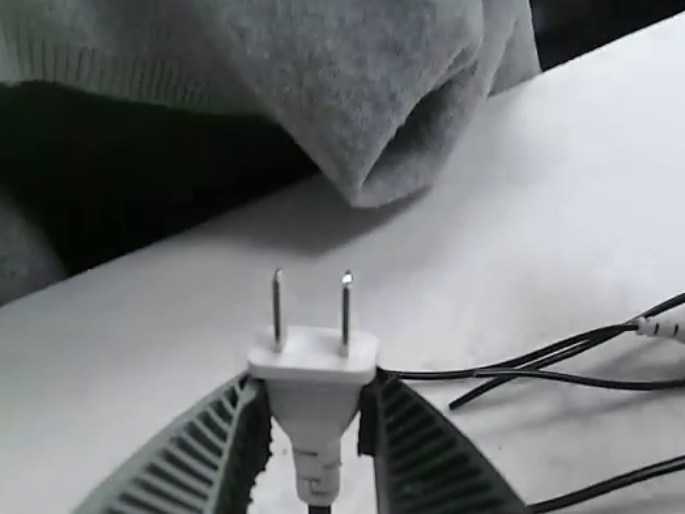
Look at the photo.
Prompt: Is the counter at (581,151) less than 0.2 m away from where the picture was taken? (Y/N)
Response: N

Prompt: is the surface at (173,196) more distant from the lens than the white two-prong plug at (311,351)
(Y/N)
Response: Y

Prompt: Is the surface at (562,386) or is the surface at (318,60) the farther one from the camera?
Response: I think the surface at (318,60).

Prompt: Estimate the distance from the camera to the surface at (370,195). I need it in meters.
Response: Roughly 0.349 m.

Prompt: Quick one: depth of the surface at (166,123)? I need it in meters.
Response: Approximately 0.398 m.

